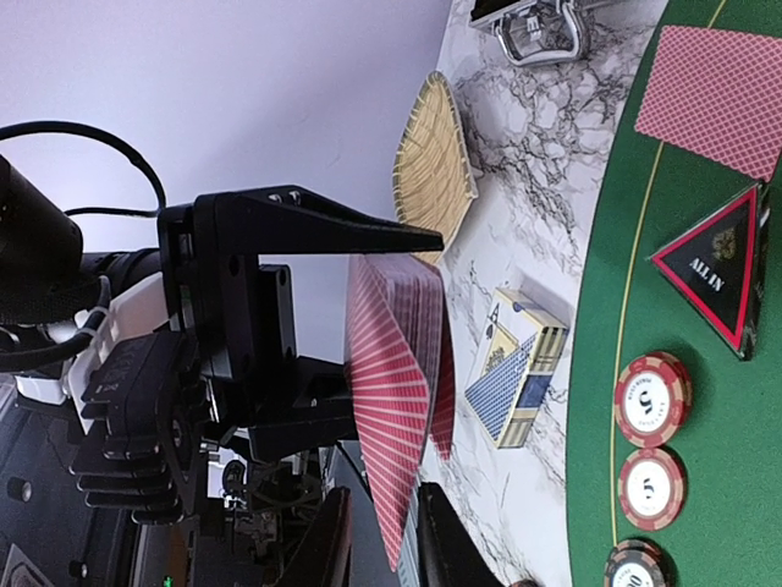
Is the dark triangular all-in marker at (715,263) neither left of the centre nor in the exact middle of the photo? Yes.
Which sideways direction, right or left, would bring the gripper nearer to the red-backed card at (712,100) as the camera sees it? Right.
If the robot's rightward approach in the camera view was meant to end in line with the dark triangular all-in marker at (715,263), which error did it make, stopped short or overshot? Stopped short.
